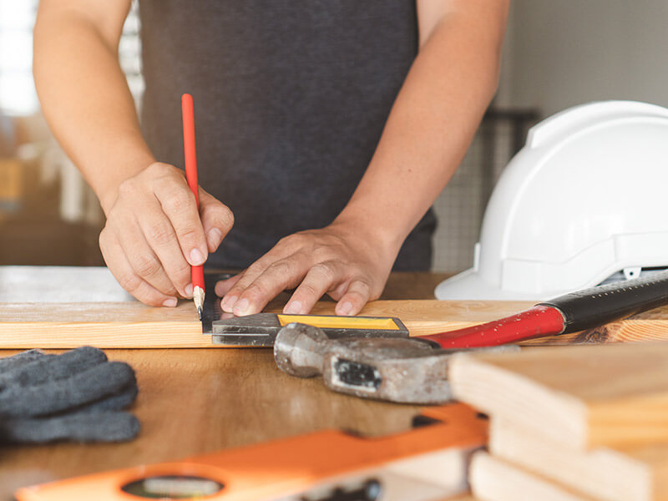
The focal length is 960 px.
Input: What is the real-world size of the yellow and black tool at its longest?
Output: 0.135 meters
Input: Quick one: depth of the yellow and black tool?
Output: 0.679 meters
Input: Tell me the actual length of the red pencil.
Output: 0.173 meters
